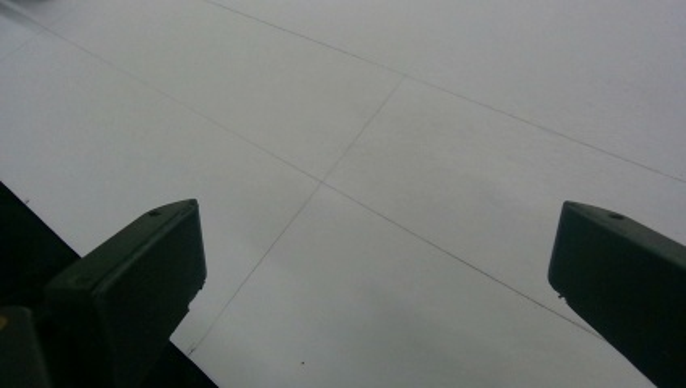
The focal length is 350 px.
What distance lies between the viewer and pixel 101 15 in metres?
0.31

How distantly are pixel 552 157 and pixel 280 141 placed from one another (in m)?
0.15

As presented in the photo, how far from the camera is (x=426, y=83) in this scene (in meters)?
0.22

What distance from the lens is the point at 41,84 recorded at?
27.3cm

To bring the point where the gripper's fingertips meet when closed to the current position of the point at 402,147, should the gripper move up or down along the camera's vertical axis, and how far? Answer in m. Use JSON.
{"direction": "up", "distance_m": 0.035}

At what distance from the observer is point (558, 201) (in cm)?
17.7

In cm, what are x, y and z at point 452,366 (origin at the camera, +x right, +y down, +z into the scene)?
(4.8, 7.4, 15.1)

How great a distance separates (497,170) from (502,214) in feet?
0.08

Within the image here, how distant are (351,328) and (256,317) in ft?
0.15

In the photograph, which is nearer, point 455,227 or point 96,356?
point 96,356

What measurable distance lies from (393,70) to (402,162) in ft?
0.23

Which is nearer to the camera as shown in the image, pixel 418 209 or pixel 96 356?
pixel 96 356

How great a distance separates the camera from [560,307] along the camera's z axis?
0.16m

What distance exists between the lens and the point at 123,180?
0.722 feet

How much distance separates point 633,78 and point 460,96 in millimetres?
99

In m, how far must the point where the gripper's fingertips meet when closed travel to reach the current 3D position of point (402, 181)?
0.09

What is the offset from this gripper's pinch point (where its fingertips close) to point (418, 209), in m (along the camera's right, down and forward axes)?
(0.031, -0.001, 0.073)

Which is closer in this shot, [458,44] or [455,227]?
[455,227]

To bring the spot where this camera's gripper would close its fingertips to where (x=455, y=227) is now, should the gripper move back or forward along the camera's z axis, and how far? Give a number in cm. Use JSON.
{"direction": "forward", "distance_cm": 6.6}

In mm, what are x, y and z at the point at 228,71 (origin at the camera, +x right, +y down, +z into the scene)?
(-81, -89, 252)

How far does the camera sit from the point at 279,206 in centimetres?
19.7

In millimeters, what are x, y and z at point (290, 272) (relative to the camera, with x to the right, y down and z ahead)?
(-26, 40, 179)

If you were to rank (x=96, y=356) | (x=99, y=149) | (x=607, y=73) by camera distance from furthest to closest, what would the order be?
(x=99, y=149)
(x=607, y=73)
(x=96, y=356)

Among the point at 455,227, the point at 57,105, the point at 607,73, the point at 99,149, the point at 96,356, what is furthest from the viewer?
the point at 57,105

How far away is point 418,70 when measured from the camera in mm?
228

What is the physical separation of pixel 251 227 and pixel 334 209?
0.05 metres

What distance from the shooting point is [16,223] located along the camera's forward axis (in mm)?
218
